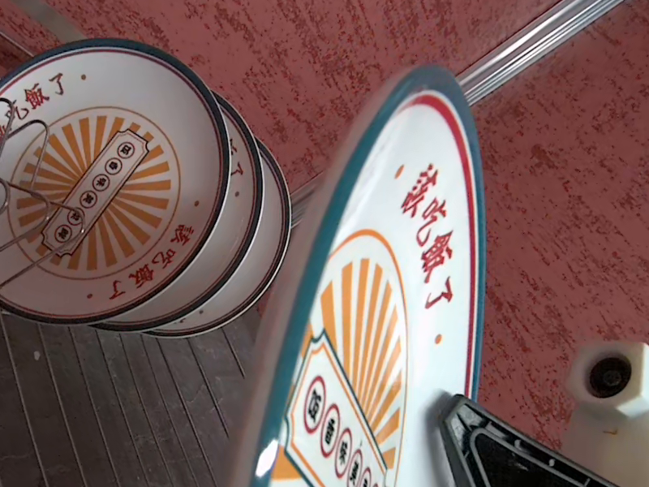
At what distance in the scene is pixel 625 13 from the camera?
861 millimetres

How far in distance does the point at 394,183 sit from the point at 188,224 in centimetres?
18.1

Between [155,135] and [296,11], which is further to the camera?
[296,11]

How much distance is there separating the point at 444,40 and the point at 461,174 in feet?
2.143

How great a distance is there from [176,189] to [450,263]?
0.183m

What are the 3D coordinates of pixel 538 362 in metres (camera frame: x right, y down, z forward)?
(0.255, 0.142, 0.742)

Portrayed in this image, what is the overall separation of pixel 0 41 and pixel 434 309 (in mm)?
483

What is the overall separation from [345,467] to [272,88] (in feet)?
1.961

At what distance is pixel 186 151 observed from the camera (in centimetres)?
33.7

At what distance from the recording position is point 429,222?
19.3 centimetres

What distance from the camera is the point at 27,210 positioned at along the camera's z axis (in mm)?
317

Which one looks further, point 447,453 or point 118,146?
point 118,146

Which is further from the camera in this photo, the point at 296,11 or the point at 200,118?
the point at 296,11

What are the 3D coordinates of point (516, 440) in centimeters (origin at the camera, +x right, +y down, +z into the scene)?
(7.1, 7.2, 22.5)

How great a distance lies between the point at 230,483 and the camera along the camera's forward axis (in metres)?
0.070

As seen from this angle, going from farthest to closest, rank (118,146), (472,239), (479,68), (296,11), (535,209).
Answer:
(479,68) → (535,209) → (296,11) → (118,146) → (472,239)

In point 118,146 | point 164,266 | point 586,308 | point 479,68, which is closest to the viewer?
point 164,266

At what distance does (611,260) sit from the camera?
75.8 cm

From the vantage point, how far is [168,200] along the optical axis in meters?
0.328

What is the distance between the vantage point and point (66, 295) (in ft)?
0.967

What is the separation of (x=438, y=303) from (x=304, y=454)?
9.5 centimetres

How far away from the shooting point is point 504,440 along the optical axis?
0.739 feet

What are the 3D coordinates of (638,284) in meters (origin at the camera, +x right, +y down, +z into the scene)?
(0.358, 0.051, 0.740)
